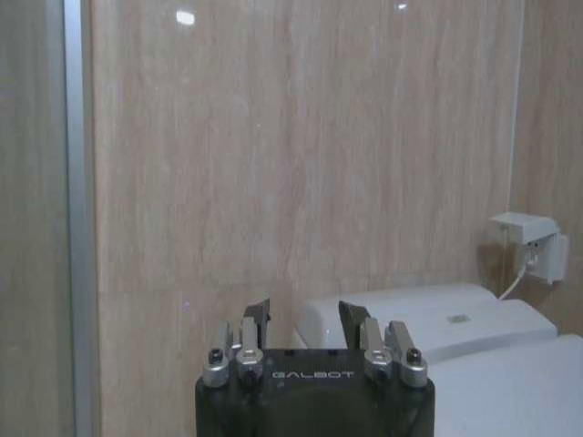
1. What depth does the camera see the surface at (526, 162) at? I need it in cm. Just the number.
88.1
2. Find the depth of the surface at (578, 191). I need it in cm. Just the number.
76.1
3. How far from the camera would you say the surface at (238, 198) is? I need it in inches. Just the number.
25.5
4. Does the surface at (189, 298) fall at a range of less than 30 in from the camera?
Yes.
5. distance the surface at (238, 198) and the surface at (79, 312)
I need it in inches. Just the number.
13.0
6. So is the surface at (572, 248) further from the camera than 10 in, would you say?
Yes.
